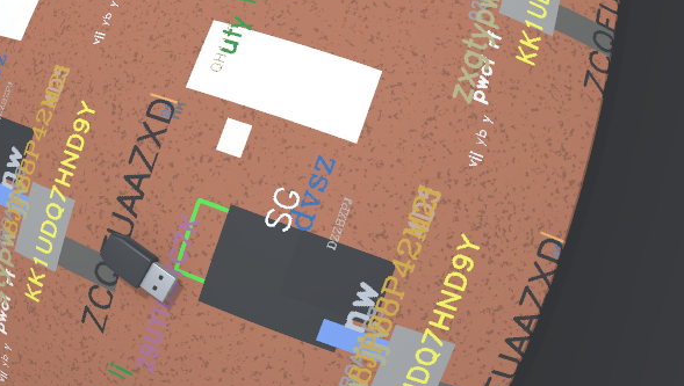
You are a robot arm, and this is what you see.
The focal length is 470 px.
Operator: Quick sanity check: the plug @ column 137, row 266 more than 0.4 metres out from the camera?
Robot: No.
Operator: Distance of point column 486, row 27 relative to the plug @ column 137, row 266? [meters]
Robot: Approximately 0.179 metres.
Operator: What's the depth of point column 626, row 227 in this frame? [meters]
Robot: Approximately 0.347 metres.
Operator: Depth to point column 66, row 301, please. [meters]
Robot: Approximately 0.186 metres.
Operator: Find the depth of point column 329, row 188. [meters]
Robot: Approximately 0.188 metres.
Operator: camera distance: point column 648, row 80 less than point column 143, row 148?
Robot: No.
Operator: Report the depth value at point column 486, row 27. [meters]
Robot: Approximately 0.192 metres.
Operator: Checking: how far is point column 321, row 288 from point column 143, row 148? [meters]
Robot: Approximately 0.096 metres.
